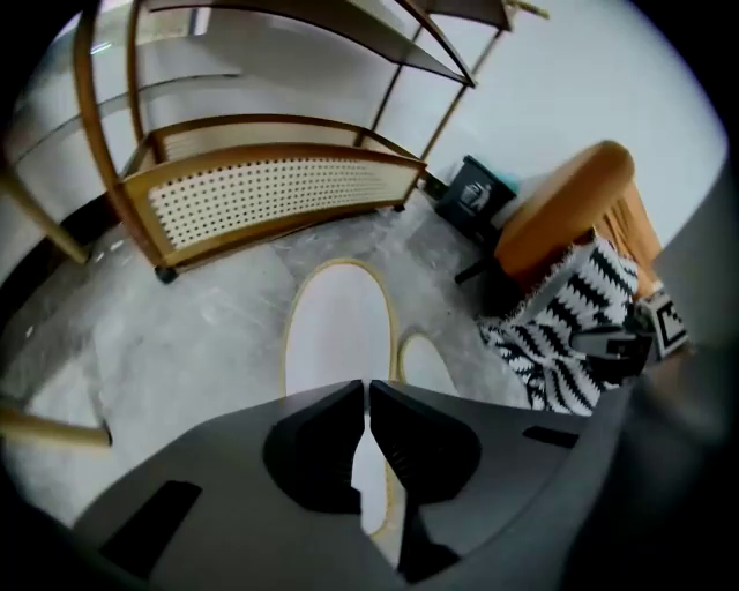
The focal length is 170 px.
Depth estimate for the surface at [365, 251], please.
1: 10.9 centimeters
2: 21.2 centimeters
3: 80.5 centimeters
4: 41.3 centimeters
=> 4
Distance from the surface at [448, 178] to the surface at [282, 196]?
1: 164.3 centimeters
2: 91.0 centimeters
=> 2
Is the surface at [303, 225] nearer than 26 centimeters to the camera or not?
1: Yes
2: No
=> 2
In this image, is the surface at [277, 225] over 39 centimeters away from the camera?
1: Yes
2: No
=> 2
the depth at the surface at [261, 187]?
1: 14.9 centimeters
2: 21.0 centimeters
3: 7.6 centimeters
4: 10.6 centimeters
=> 2
